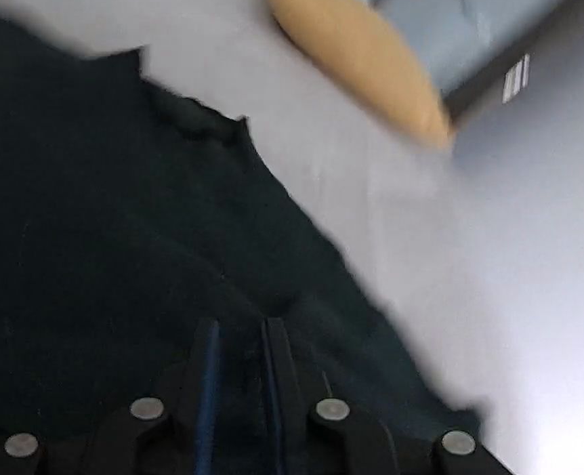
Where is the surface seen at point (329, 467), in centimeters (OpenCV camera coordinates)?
(0.8, 4.4, 7.2)

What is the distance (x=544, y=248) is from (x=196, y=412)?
5.464 ft

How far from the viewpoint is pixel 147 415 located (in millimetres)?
76

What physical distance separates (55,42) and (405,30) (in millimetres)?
2573

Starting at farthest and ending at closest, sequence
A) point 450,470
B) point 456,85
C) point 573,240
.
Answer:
1. point 456,85
2. point 573,240
3. point 450,470

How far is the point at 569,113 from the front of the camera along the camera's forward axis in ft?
5.064

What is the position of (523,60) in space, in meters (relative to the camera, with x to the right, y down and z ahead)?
(1.260, -0.912, 1.841)

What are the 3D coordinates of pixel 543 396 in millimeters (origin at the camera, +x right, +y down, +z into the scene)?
(860, 527, 1151)

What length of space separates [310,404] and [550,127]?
1.985m

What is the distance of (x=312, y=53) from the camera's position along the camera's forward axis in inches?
23.61

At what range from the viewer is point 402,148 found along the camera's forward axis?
644mm

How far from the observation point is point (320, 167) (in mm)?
371

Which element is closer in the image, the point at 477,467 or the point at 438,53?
the point at 477,467

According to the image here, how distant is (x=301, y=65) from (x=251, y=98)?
0.707 ft

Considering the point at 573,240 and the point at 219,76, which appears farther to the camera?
the point at 573,240

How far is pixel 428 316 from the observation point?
0.355 meters

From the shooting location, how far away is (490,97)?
1909 millimetres

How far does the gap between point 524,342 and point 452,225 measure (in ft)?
3.318

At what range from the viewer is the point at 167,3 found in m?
0.371

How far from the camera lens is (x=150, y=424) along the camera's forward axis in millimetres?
73

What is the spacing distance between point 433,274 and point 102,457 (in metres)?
0.399

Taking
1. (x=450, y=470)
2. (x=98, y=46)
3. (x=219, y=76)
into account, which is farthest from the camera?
(x=219, y=76)

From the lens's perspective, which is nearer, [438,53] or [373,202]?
[373,202]
